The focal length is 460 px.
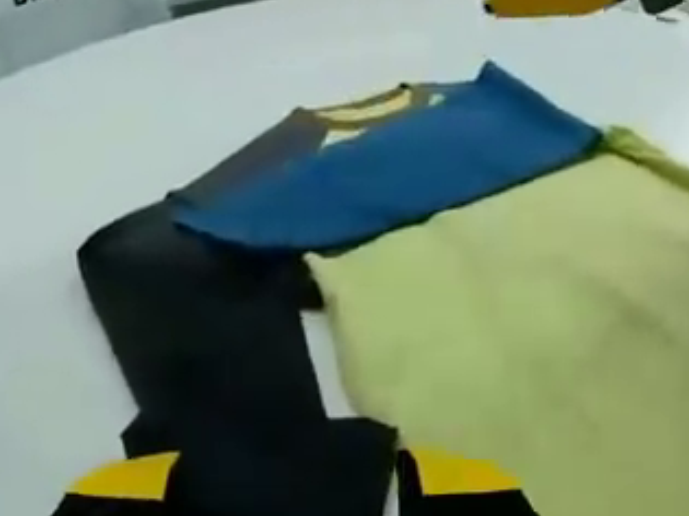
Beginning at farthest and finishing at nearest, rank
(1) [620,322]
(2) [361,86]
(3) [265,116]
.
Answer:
(2) [361,86]
(3) [265,116]
(1) [620,322]

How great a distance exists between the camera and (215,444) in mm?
151

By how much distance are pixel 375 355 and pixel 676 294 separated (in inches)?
6.86

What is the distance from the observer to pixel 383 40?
0.603 metres

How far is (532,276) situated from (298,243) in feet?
0.396

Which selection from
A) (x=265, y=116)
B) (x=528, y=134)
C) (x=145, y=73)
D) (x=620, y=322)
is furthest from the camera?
(x=145, y=73)

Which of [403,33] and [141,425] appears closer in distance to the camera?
[141,425]

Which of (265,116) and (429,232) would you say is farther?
(265,116)

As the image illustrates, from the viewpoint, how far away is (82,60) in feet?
2.334

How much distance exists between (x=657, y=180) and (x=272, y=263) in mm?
296

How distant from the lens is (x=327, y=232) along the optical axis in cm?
24.4

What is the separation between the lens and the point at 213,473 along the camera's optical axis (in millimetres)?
141

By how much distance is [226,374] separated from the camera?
6.91 inches

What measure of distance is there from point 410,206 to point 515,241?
6.4 cm

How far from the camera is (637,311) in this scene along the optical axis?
201 mm

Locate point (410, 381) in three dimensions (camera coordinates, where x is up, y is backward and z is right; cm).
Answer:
(-4.9, -17.9, 2.6)

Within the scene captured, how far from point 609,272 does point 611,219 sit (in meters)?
0.055

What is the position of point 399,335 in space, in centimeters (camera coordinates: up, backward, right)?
(-3.3, -19.5, 2.4)

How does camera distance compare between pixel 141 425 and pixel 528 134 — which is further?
pixel 528 134

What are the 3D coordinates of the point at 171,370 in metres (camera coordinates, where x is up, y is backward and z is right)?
(-0.046, -0.175, -0.069)

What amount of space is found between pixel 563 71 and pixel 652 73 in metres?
0.191

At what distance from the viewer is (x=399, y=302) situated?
21.1 centimetres

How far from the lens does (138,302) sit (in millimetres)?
201
